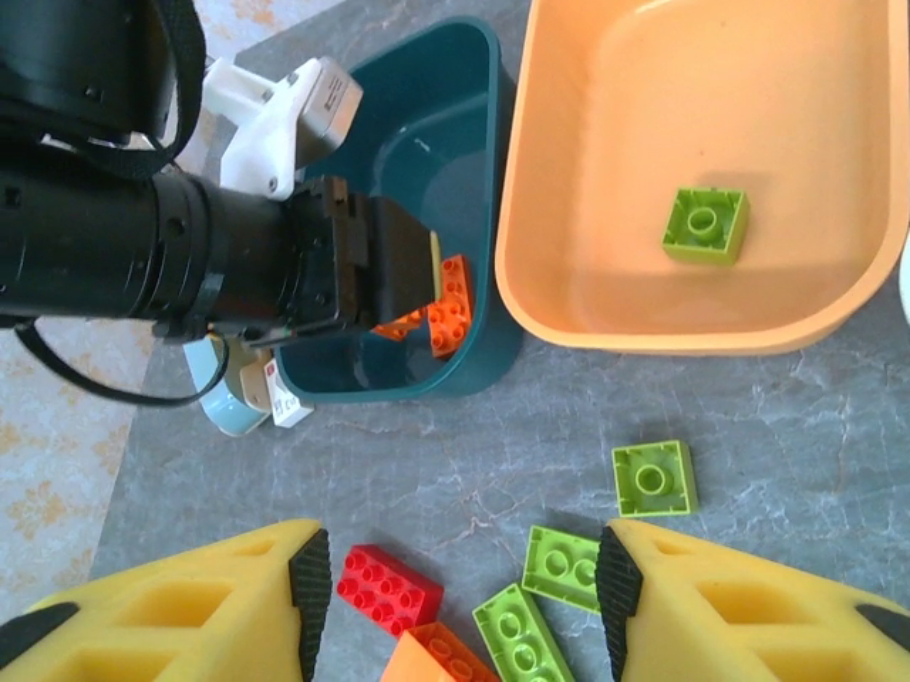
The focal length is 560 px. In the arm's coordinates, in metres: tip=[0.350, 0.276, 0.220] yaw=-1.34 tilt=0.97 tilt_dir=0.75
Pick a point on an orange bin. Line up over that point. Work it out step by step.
Orange bin: at (569, 306)
Spot straight below the gripper: (725, 536)
Error right in the image: about -0.062 m
Error up in the image: about 0.122 m
Image right, in the arm's axes = (cos(yaw), sin(yaw)) = (cos(-1.34), sin(-1.34)) = (0.229, -0.973)
Image up, in the arm's axes = (-sin(yaw), cos(yaw)) = (0.973, 0.229)
Move = error right * image right + error up * image up = -0.062 * (0.229, -0.973) + 0.122 * (0.973, 0.229) = (0.105, 0.088) m
Goal = tip + move = (0.350, 0.276) + (0.105, 0.088) = (0.455, 0.364) m
Distance to move = sqrt(0.105^2 + 0.088^2) = 0.137 m
Lined up already (within 0.02 m)? 0.137 >= 0.02, so no
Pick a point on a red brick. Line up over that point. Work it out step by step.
Red brick: at (387, 587)
Spot straight below the gripper: (725, 536)
Error right in the image: about -0.182 m
Error up in the image: about -0.028 m
Image right, in the arm's axes = (cos(yaw), sin(yaw)) = (cos(-1.34), sin(-1.34)) = (0.229, -0.973)
Image up, in the arm's axes = (-sin(yaw), cos(yaw)) = (0.973, 0.229)
Move = error right * image right + error up * image up = -0.182 * (0.229, -0.973) + (-0.028) * (0.973, 0.229) = (-0.069, 0.171) m
Goal = tip + move = (0.350, 0.276) + (-0.069, 0.171) = (0.281, 0.447) m
Distance to move = sqrt((-0.069)^2 + 0.171^2) = 0.184 m
Lined up already (within 0.02 m)? 0.184 >= 0.02, so no
